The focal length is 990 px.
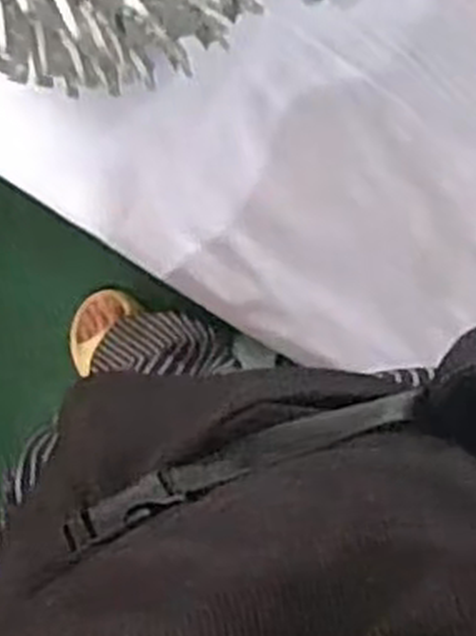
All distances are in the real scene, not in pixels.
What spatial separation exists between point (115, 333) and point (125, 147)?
0.634 m

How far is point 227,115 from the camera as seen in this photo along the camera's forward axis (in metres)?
0.670

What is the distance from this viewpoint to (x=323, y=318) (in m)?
0.691

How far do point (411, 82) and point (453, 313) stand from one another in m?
0.156

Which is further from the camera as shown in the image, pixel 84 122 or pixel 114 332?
pixel 114 332

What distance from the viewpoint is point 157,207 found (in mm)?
688

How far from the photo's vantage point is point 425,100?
67.0cm

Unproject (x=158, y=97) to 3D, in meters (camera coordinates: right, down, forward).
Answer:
(-0.051, -0.142, 0.665)

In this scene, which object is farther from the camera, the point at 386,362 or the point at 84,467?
the point at 386,362

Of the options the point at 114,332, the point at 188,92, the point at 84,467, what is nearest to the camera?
the point at 84,467

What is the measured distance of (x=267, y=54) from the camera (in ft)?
2.186

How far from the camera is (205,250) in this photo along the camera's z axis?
69.0 cm

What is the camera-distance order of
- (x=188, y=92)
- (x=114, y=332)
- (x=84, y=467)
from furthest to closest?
(x=114, y=332)
(x=188, y=92)
(x=84, y=467)

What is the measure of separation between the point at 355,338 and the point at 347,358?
0.015 meters

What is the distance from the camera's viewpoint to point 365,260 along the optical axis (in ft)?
2.258

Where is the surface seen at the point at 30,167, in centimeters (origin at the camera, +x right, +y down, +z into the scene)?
(-14.1, -10.2, 69.4)

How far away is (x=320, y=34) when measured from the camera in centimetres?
66.6

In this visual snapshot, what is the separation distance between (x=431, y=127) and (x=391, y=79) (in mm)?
41

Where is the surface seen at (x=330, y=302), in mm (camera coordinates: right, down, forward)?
(64, -11, 691)

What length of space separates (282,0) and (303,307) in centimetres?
19.9

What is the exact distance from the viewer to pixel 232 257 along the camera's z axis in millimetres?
689

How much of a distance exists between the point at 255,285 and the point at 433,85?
0.176 meters
